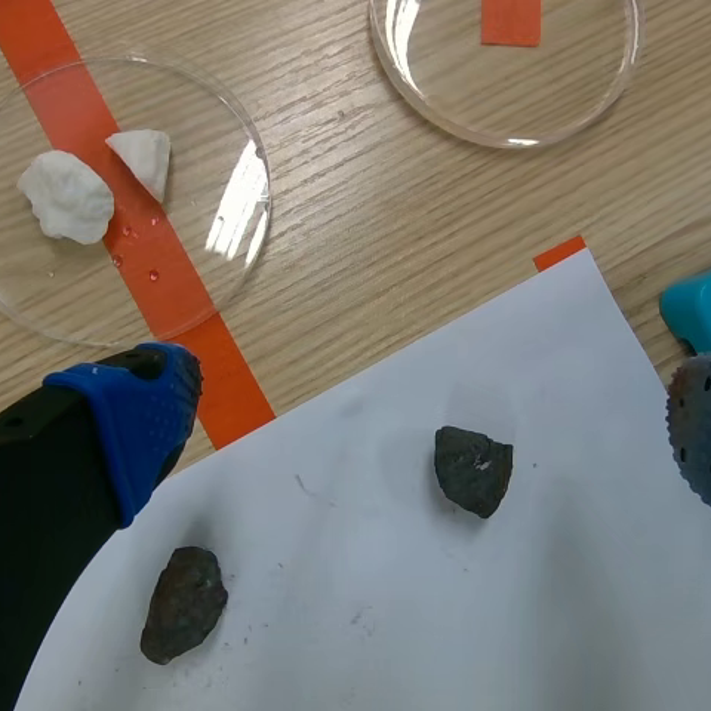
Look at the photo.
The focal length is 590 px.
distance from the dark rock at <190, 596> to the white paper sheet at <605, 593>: 12.4 cm
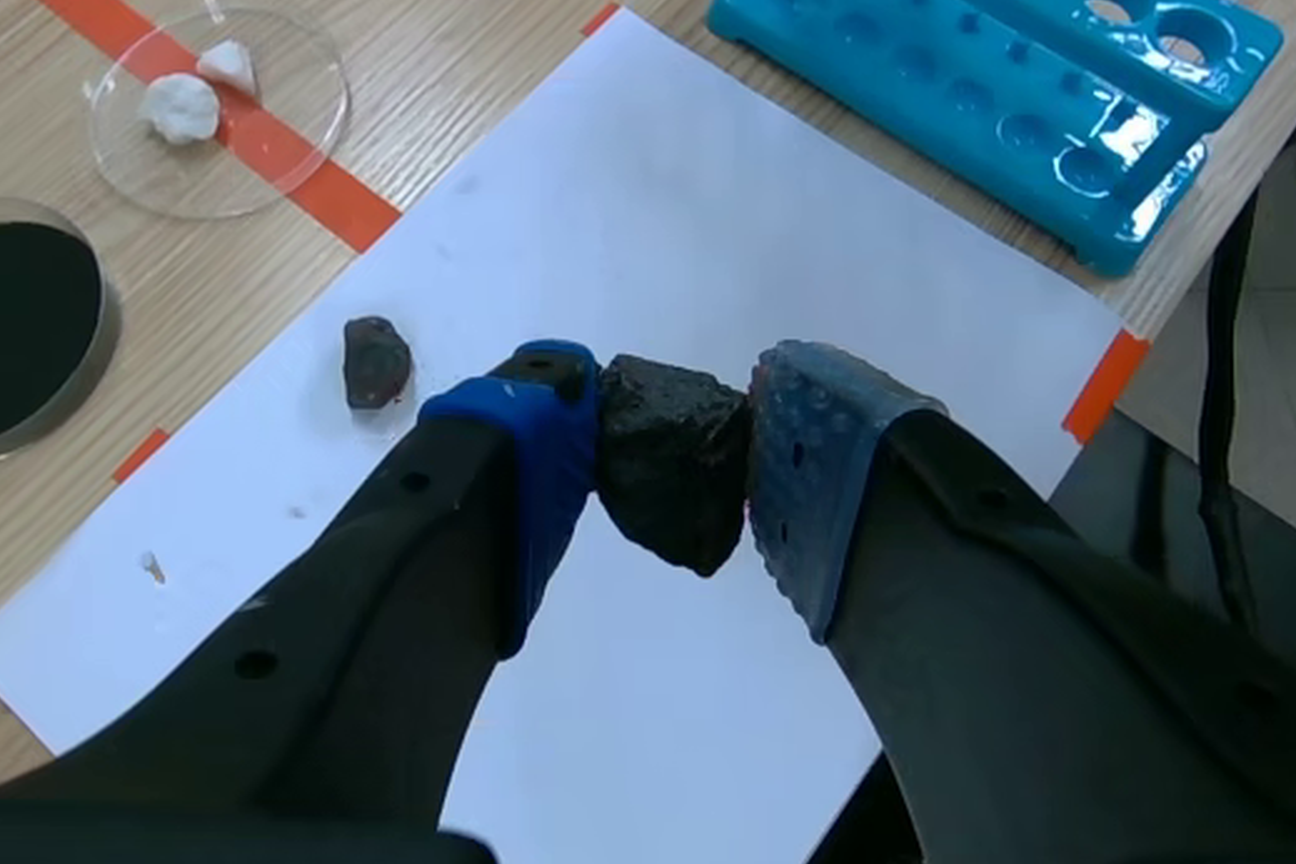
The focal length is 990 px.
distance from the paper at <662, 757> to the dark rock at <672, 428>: 15.0 cm
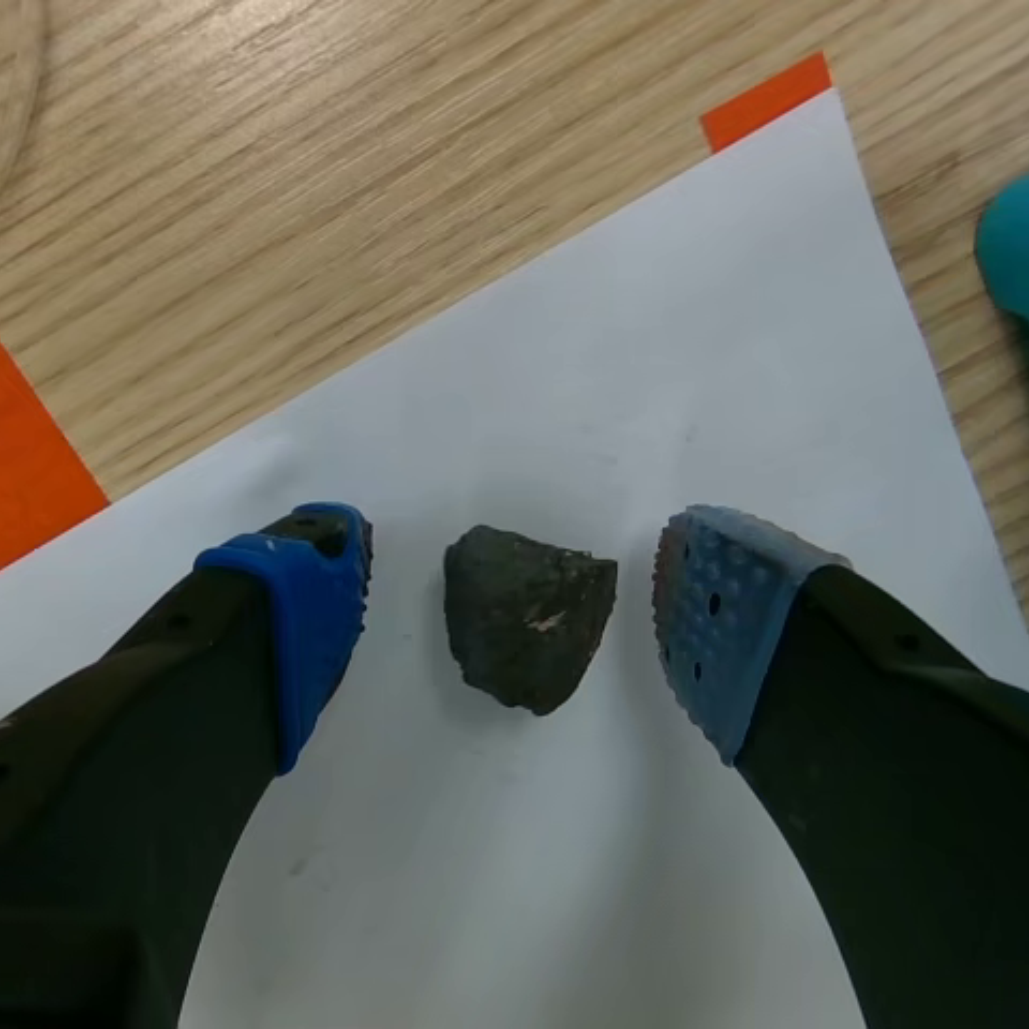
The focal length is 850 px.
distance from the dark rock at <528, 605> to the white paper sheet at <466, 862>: 5.3 cm
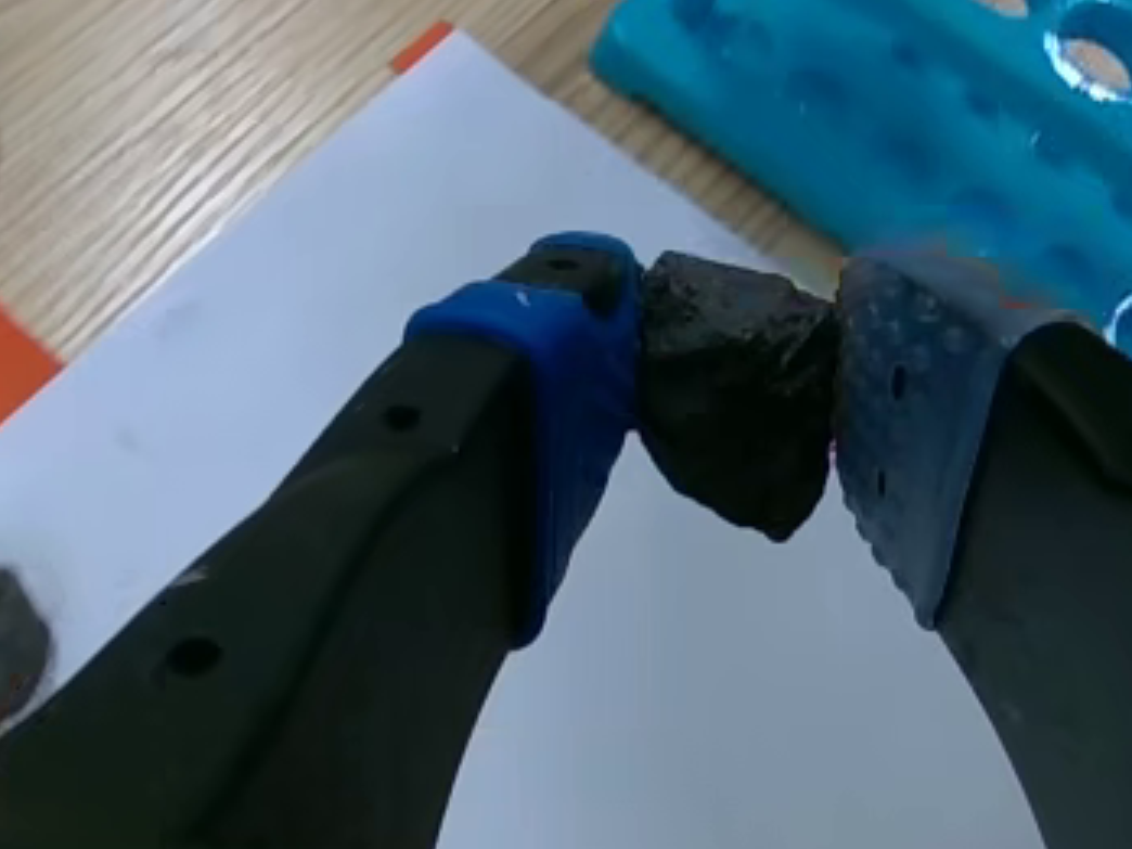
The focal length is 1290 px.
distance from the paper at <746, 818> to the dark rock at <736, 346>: 12.4 cm
